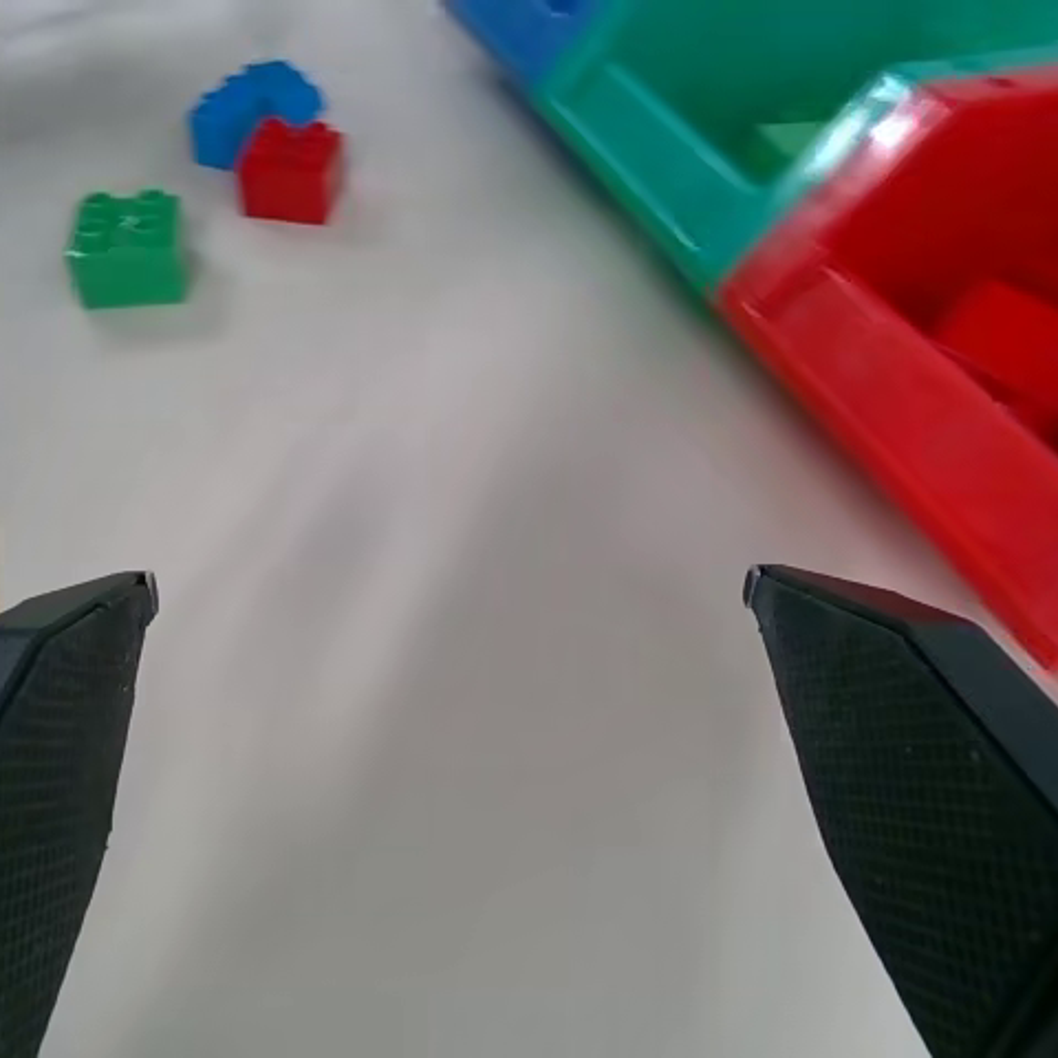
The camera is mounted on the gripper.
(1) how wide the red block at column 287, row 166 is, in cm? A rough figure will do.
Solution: about 3 centimeters
